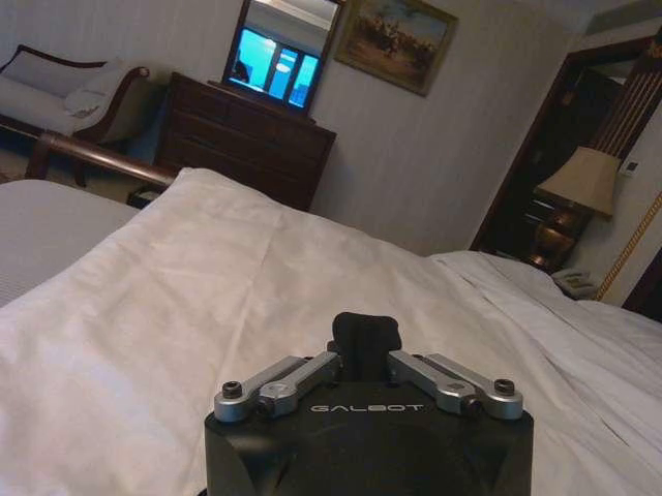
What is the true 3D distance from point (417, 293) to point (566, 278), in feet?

Straight line: 4.7 feet.

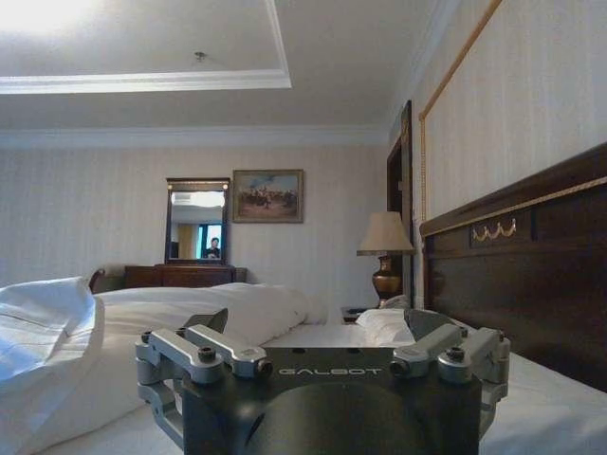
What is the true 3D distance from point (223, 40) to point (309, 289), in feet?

Straight line: 8.3 feet.

